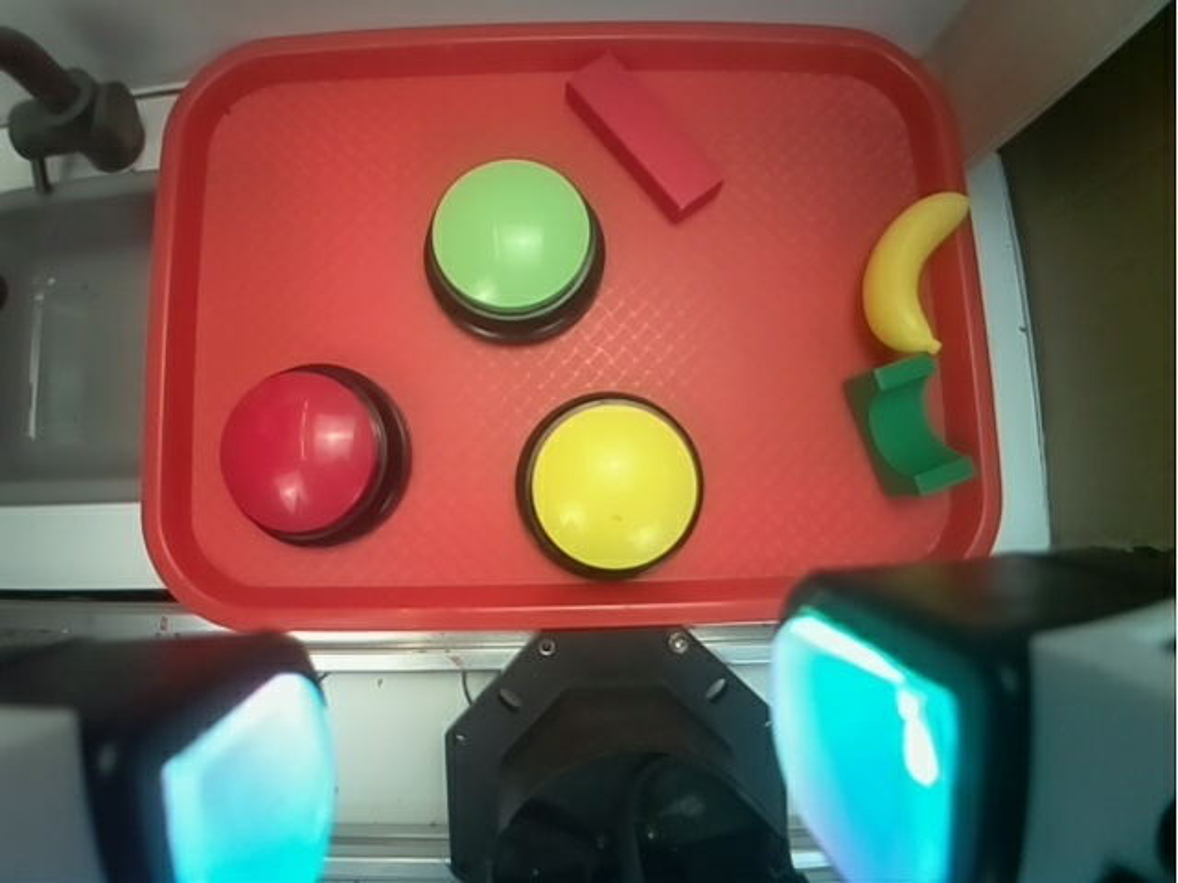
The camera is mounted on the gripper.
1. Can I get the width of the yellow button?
3.1 inches
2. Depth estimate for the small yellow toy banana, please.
10.9 inches
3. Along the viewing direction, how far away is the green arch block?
11.1 inches
